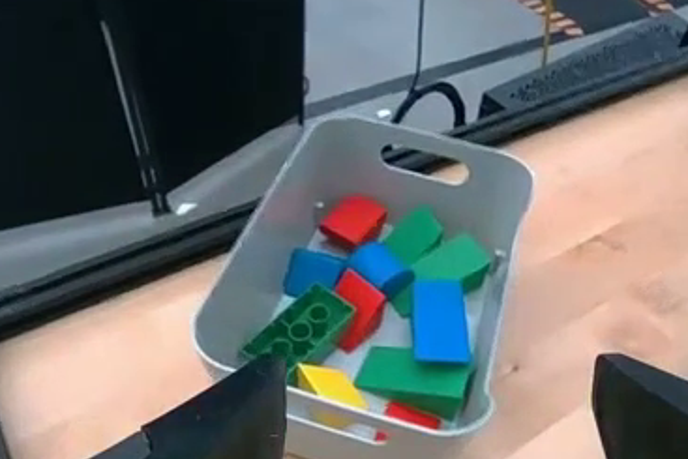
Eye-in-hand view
The gap between the jaw tips and the green studded block @ (417, 235) is about 30 centimetres.
The forward offset of the studded blue block @ (373, 261) from the gripper's fingertips along the tool axis is 27 centimetres.
